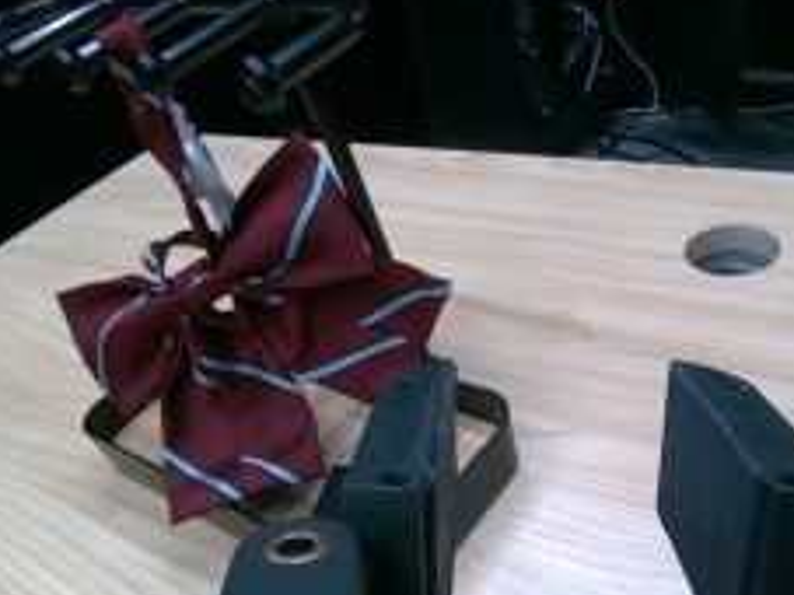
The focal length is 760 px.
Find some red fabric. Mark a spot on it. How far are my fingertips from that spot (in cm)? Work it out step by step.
Where the fingertips would meet: pixel (558, 443), depth ≈ 11.2 cm
Red fabric: pixel (334, 313), depth ≈ 30.1 cm
Forward = object depth − fingertip depth = 30.1 − 11.2 = 18.9 cm
Right of the fingertips ≈ -7.4 cm
Down from the fingertips ≈ -4.0 cm
Distance = √(forward² + right² + down²) = √(18.9² + (-7.4)² + (-4.0)²) = 20.7 cm
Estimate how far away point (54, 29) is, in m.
0.261
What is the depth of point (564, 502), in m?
0.308
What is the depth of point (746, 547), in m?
0.077
